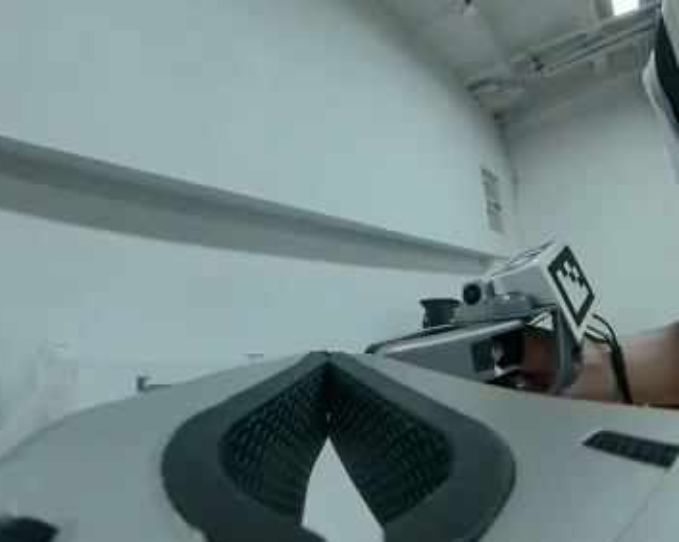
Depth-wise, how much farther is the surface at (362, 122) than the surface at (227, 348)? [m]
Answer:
About 0.23m.
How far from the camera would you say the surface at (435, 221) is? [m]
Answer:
About 1.55m from the camera.
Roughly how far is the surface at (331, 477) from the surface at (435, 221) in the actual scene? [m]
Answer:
Close to 1.29m.
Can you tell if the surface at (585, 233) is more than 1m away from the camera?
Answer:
Yes
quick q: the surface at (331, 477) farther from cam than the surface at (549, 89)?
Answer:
No
